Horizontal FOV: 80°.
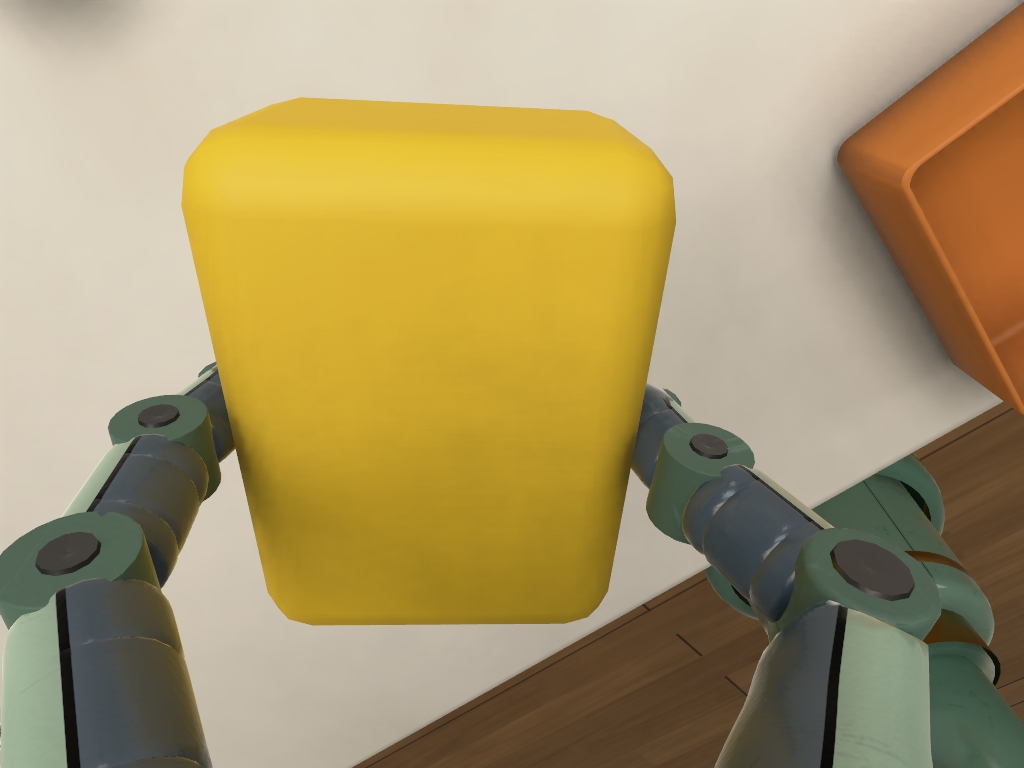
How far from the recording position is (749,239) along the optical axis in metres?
0.307

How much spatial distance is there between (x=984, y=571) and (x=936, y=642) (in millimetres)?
1469

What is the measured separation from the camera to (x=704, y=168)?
288 millimetres

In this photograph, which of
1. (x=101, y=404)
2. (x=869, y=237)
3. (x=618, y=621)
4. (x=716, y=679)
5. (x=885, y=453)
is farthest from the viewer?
(x=716, y=679)

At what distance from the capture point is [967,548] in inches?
60.01

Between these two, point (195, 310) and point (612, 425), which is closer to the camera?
point (612, 425)

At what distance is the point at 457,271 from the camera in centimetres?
6.5

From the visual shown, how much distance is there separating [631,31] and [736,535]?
25.2cm

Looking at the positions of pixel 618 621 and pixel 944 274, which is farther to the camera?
pixel 618 621

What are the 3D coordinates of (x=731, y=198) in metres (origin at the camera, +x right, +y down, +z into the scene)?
(0.105, -0.089, 0.296)

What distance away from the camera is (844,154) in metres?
0.278

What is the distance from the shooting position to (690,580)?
153.3 cm

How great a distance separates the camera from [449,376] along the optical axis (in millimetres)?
72

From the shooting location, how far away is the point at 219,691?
473 millimetres

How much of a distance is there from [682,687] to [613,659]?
0.257 m

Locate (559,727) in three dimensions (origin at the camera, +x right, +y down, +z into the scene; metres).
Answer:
(0.142, 1.027, 1.840)

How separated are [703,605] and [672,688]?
355 millimetres

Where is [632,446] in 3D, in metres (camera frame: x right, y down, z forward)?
(0.016, 0.008, 0.083)

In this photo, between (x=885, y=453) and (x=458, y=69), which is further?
(x=885, y=453)

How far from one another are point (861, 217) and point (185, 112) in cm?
31.7

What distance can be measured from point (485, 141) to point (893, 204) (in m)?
0.261

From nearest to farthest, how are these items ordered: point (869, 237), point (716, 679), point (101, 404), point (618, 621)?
point (869, 237) < point (101, 404) < point (618, 621) < point (716, 679)

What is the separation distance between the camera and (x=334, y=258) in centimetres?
6.4
